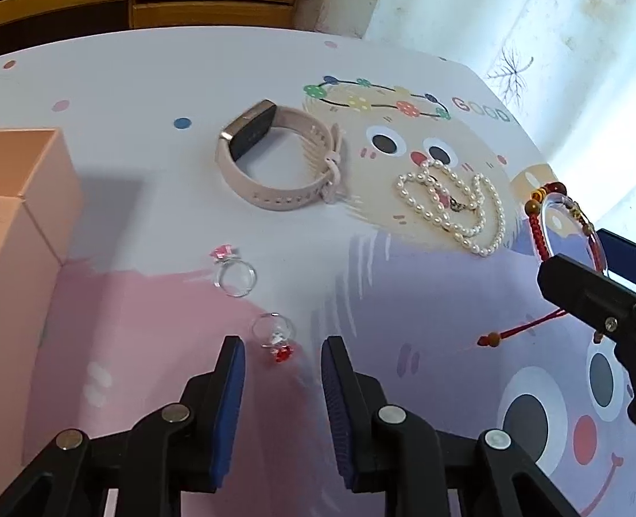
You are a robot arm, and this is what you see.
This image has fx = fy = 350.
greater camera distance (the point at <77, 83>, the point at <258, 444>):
The point at <77, 83>
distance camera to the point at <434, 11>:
341 mm
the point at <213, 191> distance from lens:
166 mm
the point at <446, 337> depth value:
162 mm
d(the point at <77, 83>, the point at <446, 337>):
279 mm
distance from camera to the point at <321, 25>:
541 mm
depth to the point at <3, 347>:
79 mm
